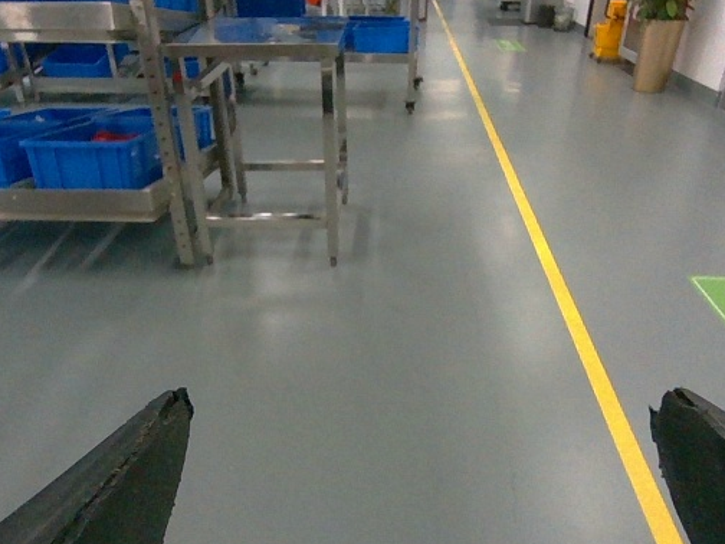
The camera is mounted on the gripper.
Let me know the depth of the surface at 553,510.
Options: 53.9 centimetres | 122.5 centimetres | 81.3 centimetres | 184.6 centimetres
122.5 centimetres
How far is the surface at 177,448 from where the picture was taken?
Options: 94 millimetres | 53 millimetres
94 millimetres
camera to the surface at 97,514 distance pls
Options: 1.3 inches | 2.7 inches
2.7 inches
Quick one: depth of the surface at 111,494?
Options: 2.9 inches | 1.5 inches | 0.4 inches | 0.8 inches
2.9 inches
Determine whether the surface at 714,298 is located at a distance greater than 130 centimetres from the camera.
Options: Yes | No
Yes
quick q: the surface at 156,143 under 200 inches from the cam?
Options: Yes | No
Yes
